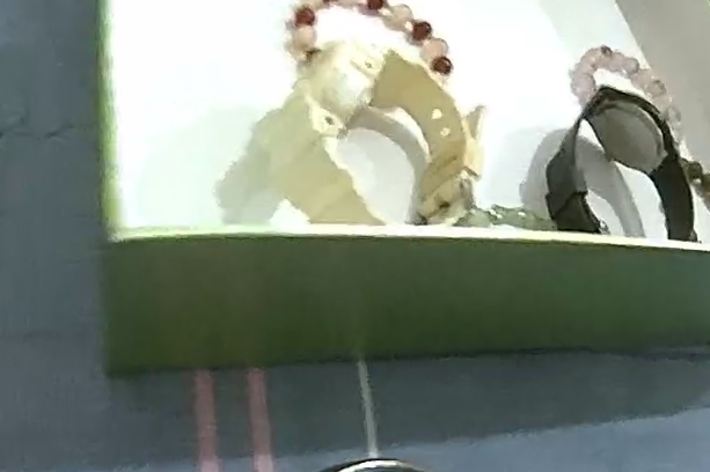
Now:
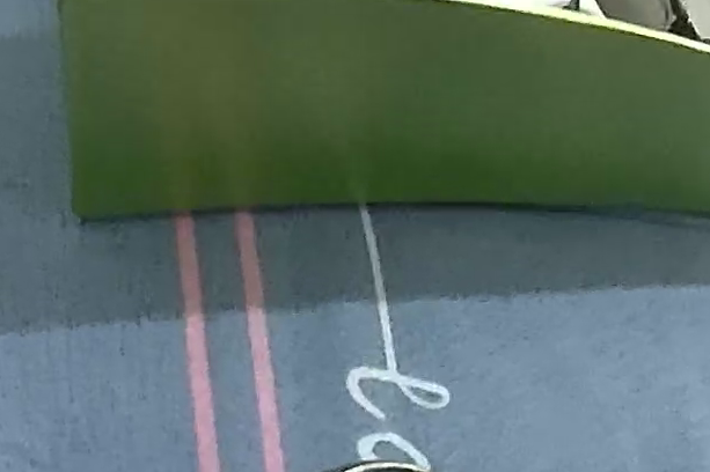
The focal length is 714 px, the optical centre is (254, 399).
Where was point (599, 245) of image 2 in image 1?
[573, 383]
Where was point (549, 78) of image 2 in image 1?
[534, 276]
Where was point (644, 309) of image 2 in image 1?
[610, 442]
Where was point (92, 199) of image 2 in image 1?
[121, 360]
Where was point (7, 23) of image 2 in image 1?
[38, 162]
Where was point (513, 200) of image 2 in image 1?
[497, 349]
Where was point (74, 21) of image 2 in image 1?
[117, 258]
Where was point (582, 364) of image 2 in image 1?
out of view
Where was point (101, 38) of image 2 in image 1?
[142, 269]
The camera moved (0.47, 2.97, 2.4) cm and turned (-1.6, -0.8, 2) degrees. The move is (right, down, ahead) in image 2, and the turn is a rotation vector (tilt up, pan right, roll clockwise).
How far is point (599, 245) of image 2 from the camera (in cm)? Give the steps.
In image 1: (573, 383)
Lens distortion: too large to triangulate
Estimated depth: about 18.5 cm
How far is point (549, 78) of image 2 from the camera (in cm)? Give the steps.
In image 1: (534, 276)
Lens distortion: too large to triangulate
Estimated depth: about 12.1 cm
